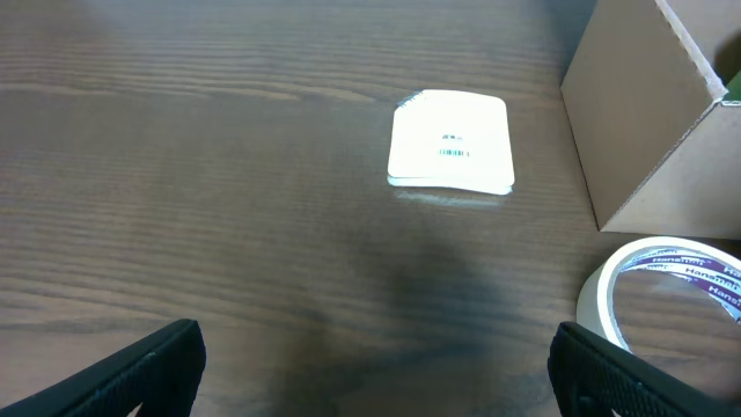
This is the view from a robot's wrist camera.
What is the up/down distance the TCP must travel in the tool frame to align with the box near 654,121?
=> 3.2cm up
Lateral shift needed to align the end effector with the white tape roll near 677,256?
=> 15.8cm to the right
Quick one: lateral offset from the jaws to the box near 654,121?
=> 13.4cm to the right
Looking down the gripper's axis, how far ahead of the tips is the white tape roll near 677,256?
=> 9.1cm
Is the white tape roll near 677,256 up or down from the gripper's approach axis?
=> down
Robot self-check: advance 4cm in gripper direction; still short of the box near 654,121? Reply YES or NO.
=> YES
